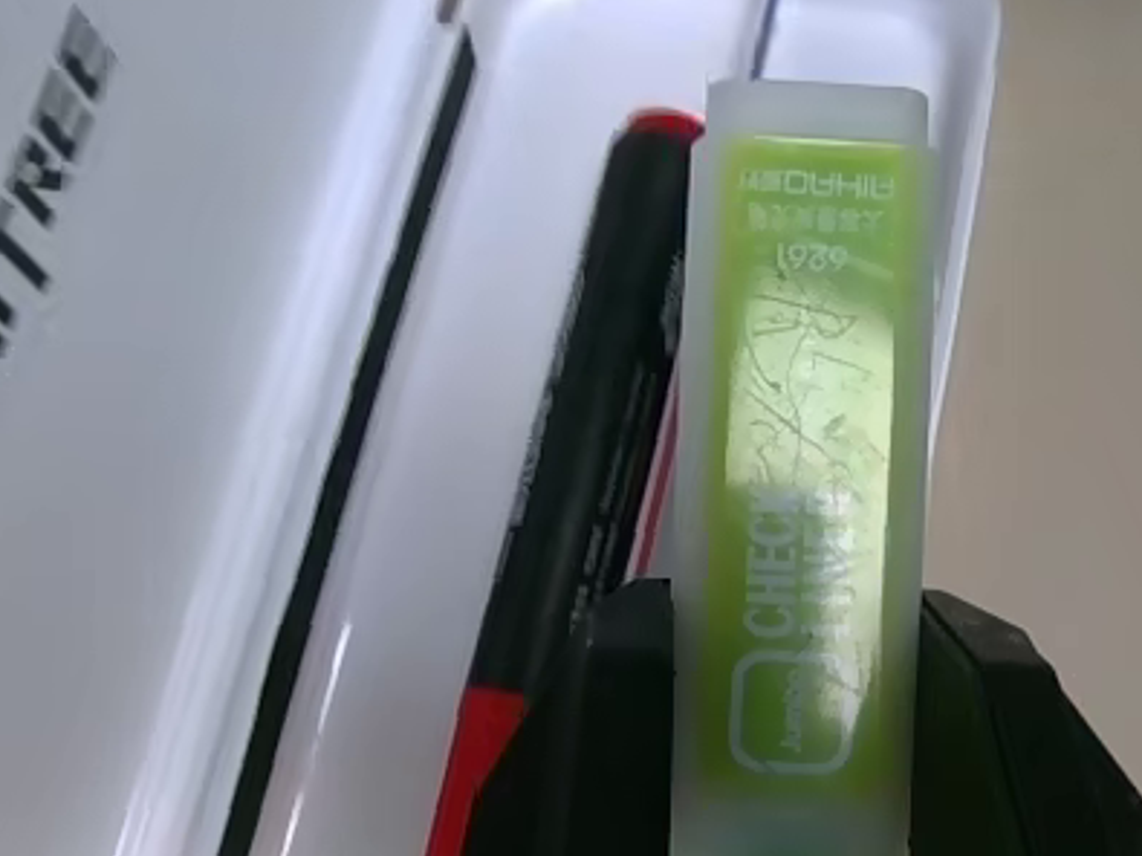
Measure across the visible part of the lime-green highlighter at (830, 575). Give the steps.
Real span ≈ 2.4 cm
Endpoints: (674, 569), (917, 579)
Span in the image = √((917 − 674)² + (579 − 569)²) = 243 px
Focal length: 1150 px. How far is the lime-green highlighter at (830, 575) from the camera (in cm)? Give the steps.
Depth = focal length × real span / span in the image = 1150 × 2.4 / 243 = 11.4 cm
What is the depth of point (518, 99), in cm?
19.3
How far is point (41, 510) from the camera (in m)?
0.137
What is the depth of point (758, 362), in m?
0.112
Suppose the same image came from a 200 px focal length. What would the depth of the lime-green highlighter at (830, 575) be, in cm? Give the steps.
Depth = focal length × real span / span in the image = 200 × 2.4 / 243 = 2.0 cm
